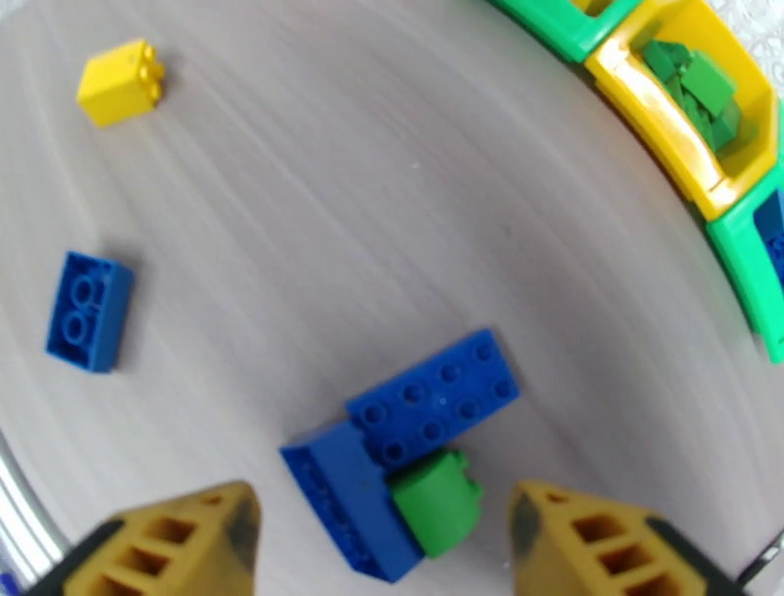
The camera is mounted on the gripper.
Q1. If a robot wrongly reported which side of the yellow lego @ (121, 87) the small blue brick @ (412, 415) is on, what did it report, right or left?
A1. left

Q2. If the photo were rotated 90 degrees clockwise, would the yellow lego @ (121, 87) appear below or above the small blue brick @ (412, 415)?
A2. above

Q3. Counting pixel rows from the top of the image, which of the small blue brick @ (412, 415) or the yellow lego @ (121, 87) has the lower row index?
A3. the yellow lego

